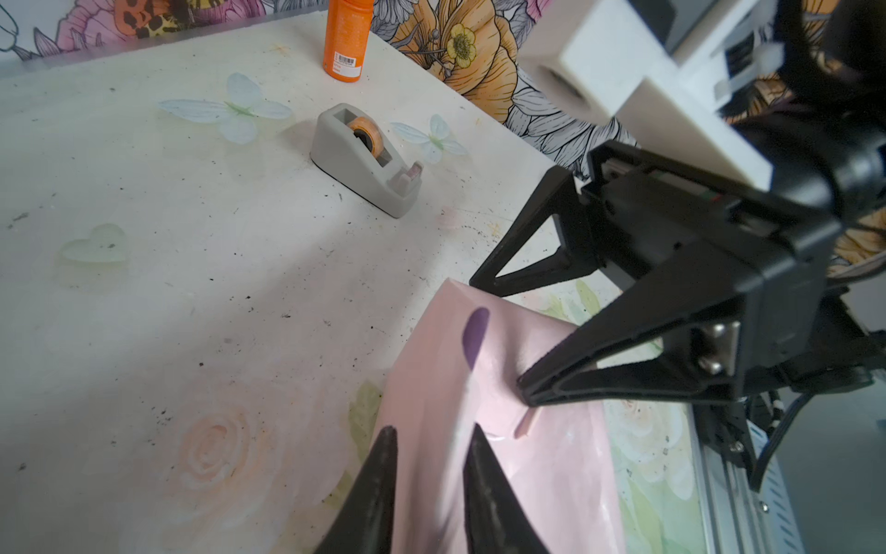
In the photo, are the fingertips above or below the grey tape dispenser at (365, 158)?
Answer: The fingertips appear below the grey tape dispenser at (365, 158) in the photo.
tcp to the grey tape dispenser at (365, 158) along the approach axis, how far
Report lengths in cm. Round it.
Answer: Around 26 cm to go.
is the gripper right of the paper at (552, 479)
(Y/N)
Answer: N.
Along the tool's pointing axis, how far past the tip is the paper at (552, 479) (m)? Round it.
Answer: Still 0.01 m.
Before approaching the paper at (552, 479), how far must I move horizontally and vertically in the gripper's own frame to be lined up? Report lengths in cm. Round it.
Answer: Move 5 cm to the right and 3 cm down.
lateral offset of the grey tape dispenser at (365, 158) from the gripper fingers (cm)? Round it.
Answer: Close to 6 cm to the left.
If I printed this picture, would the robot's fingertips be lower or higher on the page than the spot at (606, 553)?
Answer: The robot's fingertips are higher in the picture.
